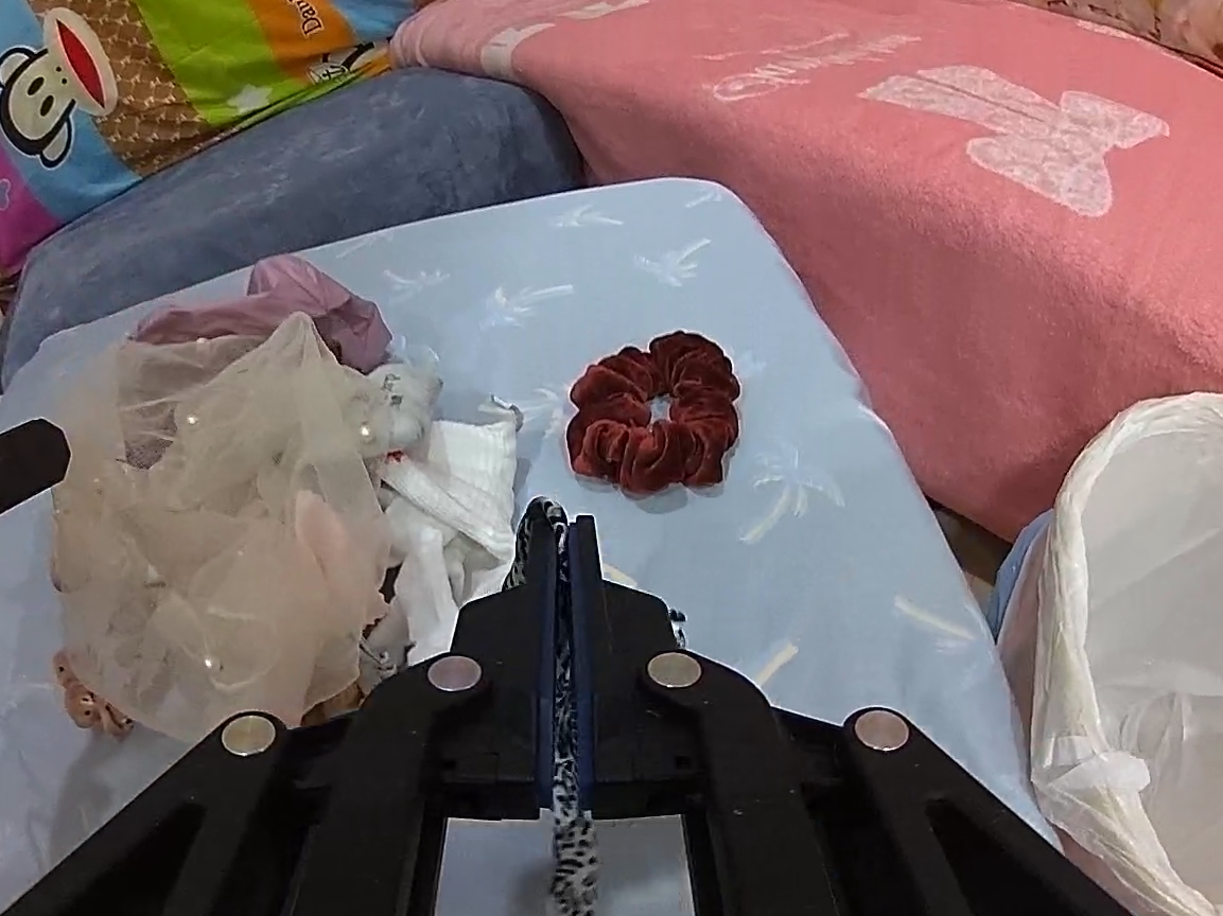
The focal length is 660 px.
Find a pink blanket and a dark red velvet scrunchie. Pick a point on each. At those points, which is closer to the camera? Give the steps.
Pink blanket: pixel (1040, 226), depth ≈ 29.3 cm
Dark red velvet scrunchie: pixel (615, 441), depth ≈ 25.9 cm
Depths: 25.9 < 29.3
Closer: dark red velvet scrunchie
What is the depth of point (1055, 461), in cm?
32.4
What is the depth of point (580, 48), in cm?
63.8
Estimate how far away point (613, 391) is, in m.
0.28
